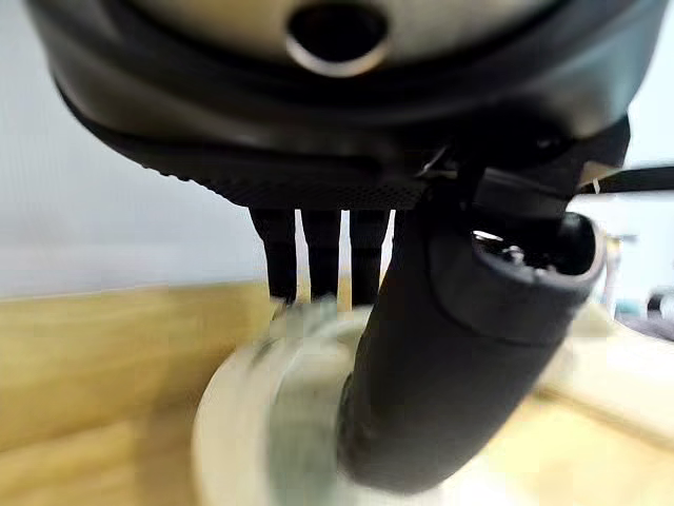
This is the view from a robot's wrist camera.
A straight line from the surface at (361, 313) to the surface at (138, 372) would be 0.149 meters long.
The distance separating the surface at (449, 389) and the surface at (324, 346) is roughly 0.072 meters.
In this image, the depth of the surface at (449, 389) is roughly 0.065 meters.
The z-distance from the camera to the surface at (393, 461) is 0.085 meters.
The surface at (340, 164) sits 0.058 meters from the camera.
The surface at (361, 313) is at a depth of 0.128 meters.
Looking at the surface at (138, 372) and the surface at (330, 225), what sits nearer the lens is the surface at (330, 225).
